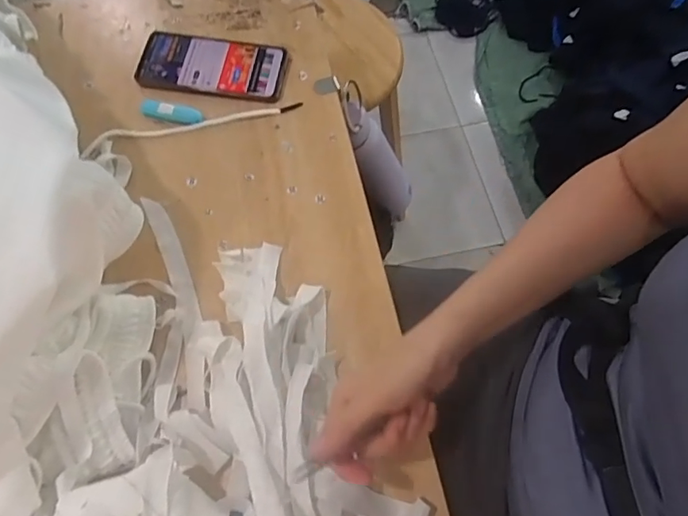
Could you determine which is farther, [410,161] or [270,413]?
[410,161]

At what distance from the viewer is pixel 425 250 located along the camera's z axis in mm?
1343

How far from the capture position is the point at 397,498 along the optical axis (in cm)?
42.8

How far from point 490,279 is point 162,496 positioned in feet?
0.927

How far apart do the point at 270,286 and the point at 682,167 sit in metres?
0.335

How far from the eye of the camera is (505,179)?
1.431 metres

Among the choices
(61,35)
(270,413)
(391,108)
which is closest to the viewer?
(270,413)

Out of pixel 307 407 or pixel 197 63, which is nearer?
pixel 307 407

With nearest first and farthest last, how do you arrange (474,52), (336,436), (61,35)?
(336,436), (61,35), (474,52)

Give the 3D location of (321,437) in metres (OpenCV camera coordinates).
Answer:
(-0.014, 0.118, 0.343)

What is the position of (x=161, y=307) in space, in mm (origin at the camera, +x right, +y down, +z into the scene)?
(-170, 46, 489)

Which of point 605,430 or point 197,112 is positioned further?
point 197,112

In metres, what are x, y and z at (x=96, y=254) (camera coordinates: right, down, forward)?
(-0.203, -0.003, 0.430)

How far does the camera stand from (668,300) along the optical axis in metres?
0.256

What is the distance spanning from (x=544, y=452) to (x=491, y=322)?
0.310ft

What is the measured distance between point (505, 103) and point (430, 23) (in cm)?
38.3

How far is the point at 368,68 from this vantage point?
0.859m

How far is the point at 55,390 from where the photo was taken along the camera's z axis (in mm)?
383

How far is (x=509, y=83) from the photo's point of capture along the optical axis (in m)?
1.541

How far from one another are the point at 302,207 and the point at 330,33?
18.44 inches

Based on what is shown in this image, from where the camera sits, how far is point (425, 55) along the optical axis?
1.606 m

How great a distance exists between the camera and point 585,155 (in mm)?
1195

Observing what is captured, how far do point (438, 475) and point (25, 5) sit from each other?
0.705 meters
